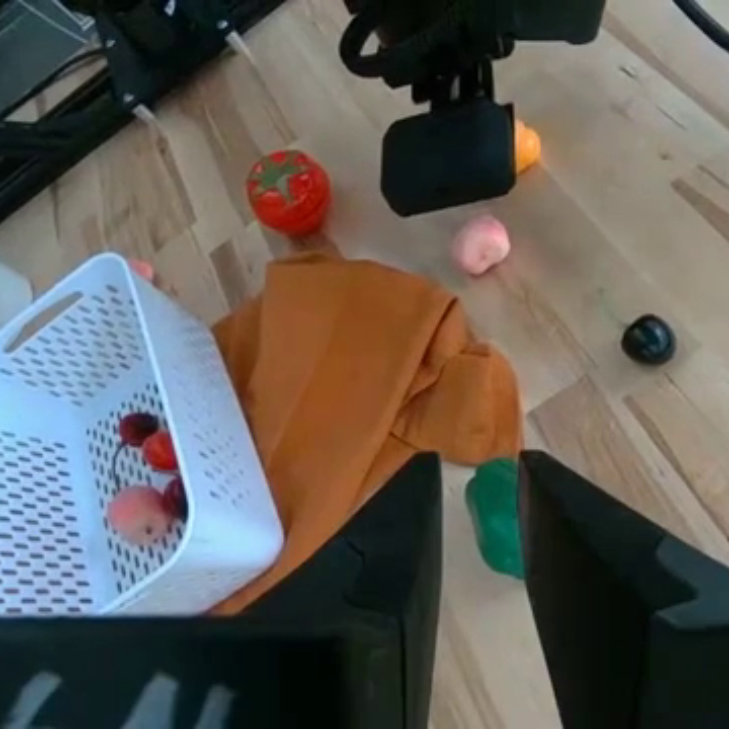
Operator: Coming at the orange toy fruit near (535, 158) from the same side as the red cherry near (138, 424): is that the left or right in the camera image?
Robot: Left
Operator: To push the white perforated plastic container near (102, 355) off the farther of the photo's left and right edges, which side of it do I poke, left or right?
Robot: Left
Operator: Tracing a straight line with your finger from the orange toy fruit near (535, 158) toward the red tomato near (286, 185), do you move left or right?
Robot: Left
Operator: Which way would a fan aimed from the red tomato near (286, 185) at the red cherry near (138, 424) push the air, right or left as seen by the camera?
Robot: Left
